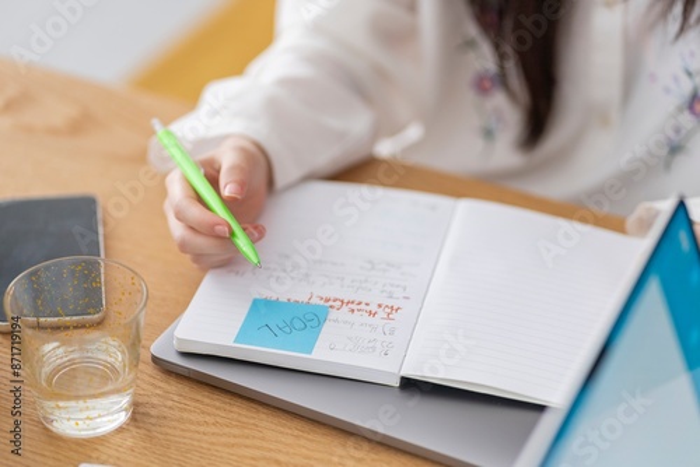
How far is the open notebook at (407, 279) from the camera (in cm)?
98.2
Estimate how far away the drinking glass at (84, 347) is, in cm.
90.3
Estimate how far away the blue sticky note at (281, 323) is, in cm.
94.8
